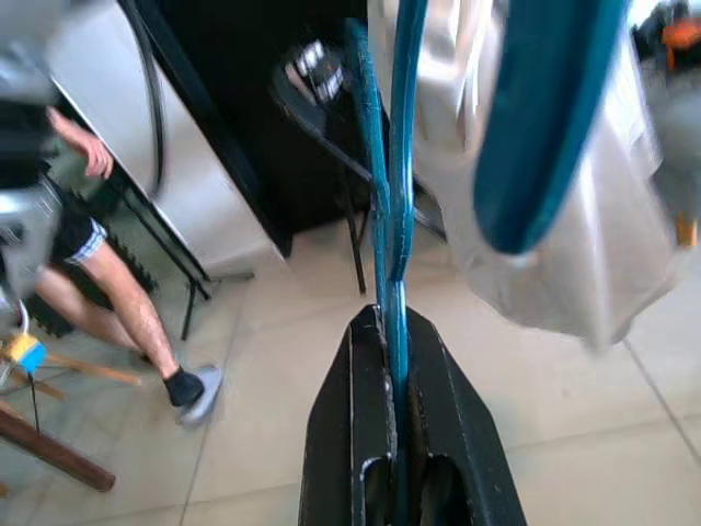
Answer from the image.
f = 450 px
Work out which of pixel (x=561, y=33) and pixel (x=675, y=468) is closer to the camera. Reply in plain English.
Pixel (x=561, y=33) is closer.
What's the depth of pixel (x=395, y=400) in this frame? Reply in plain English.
Close to 7.2 centimeters.
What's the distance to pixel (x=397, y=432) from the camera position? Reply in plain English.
Its depth is about 7.2 centimeters.
